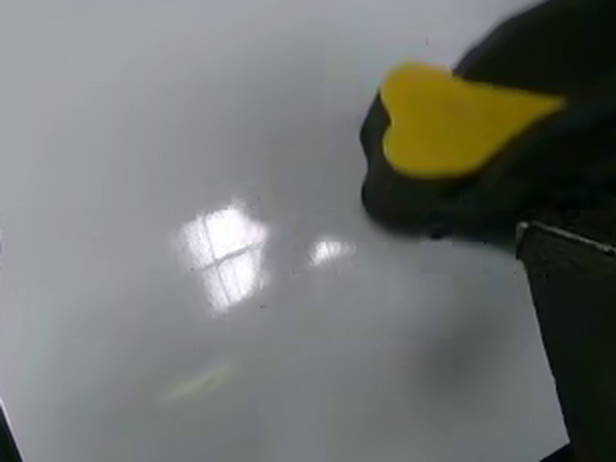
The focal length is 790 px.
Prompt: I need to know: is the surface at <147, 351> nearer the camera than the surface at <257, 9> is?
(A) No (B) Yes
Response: B

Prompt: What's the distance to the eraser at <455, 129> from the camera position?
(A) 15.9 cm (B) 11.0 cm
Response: A

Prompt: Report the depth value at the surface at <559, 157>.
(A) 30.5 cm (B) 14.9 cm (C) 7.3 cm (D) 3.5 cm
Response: B

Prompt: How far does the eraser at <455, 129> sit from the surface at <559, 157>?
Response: 2.0 cm

